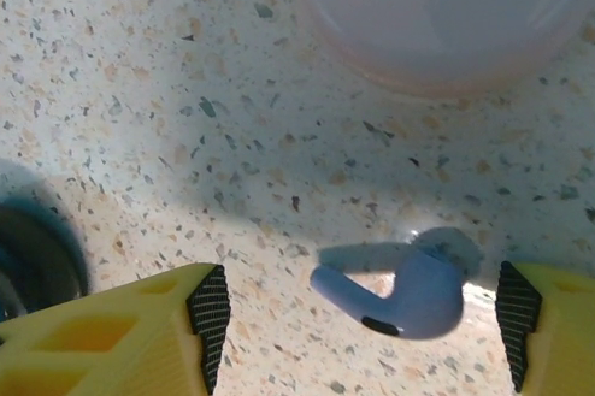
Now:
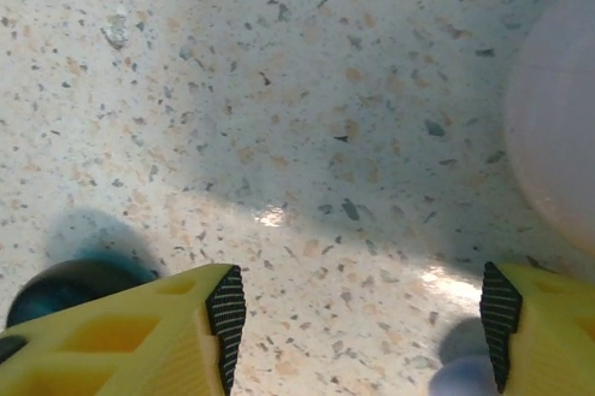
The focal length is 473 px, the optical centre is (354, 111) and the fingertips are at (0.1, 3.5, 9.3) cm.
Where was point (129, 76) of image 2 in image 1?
[0, 15]
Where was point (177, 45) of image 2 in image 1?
out of view
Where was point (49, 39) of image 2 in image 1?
out of view
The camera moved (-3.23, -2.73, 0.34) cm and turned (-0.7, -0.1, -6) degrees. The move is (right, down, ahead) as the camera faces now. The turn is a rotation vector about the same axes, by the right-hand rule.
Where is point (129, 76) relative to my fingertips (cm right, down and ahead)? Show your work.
Match in image 1: (0, 15)
Lens distortion: small
Without the rotation = (0, 15) rotated by (0.7, 0.1, 6) degrees = (13, -27)
Parallax in x = 13 − 129 = -116 px
Pixels from centre = 13 − 354 = -341 px
Depth = (focal length × move right − pixels from centre × move ahead) ÷ parallax = (473 × (-3.23) − (-341) × 0.34) ÷ (-116) = (-1527.79 − (-115.94)) ÷ (-116) = -1411.85 ÷ (-116) = 12.2 cm
Right of the camera = (x − centre x) × depth ÷ focal length = (129 − 354) × 12.2 ÷ 473 = -5.8 cm
Down from the camera = (y − centre y) × depth ÷ focal length = (76 − 111) × 12.2 ÷ 473 = -0.9 cm
Offset = (right, down, depth) − fingertips = (-5.8, -0.9, 12.2) − (0.1, 3.5, 9.3) = (-5.9, -4.4, 2.9) cm
If I closed now, would that point be between the fingertips? no
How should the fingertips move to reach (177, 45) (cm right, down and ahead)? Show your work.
Match in image 1: out of view, so can't triangulate
Depth by eye ≈ 11.1 cm
Right of the camera = (x − centre x) × depth ÷ focal length = (177 − 354) × 11.1 ÷ 473 = -4.2 cm
Down from the camera = (y − centre y) × depth ÷ focal length = (45 − 111) × 11.1 ÷ 473 = -1.5 cm
Offset = (right, down, depth) − fingertips = (-4.2, -1.5, 11.1) − (0.1, 3.5, 9.3) = (-4.3, -5.0, 1.8) cm
If I closed now, would that point be between the fingertips? no
